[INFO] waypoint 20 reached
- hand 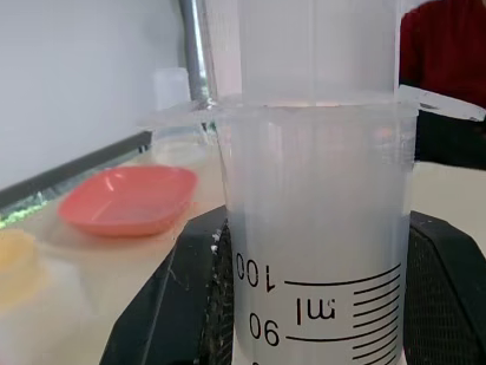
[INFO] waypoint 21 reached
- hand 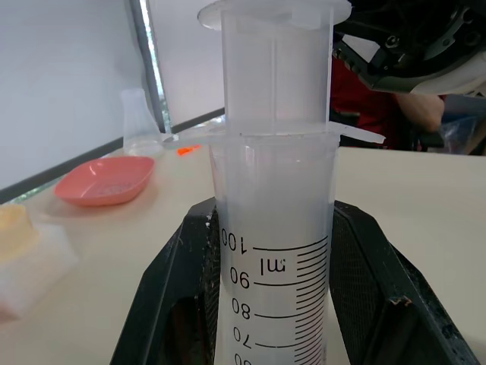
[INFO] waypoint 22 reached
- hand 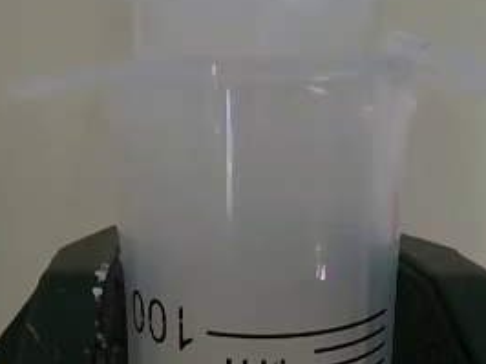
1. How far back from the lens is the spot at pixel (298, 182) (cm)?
Approximately 7.6 centimeters.
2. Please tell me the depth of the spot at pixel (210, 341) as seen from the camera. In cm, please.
Approximately 8.0 centimeters.
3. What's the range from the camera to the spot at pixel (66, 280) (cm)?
Approximately 7.6 centimeters.
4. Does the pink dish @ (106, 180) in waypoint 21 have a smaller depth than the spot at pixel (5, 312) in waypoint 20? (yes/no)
No.
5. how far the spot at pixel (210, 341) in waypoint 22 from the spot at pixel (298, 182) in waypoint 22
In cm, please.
Approximately 2.0 centimeters.
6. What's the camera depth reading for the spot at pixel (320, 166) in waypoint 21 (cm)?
Approximately 7.5 centimeters.
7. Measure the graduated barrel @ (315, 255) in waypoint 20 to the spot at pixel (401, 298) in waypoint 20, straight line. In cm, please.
Approximately 1.9 centimeters.
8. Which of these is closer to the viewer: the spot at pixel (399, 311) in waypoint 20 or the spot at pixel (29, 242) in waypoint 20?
The spot at pixel (399, 311) in waypoint 20.
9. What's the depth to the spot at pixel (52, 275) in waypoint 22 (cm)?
Approximately 7.5 centimeters.
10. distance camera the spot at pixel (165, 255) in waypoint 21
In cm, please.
Approximately 6.8 centimeters.
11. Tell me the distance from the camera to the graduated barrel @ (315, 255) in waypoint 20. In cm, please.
Approximately 7.6 centimeters.
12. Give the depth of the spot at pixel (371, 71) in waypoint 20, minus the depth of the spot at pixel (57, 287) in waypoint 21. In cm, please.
-23.4 centimeters.
